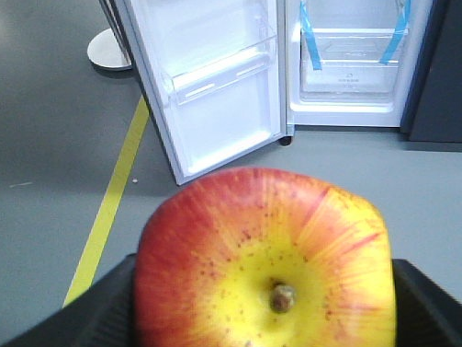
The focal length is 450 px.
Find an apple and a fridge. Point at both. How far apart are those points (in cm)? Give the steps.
Apple: pixel (265, 296), depth ≈ 10.3 cm
Fridge: pixel (247, 56), depth ≈ 110.2 cm
Offset in the image plane ≈ 32.4 cm
Depth offset = 110.2 − 10.3 = 99.9 cm
Straight-line distance = √(offset in the image plane² + depth offset²) = √(32.4² + 99.9²) = 105.0 cm
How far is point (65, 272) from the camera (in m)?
1.244
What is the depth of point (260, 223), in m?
0.105
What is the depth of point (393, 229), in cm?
128.1
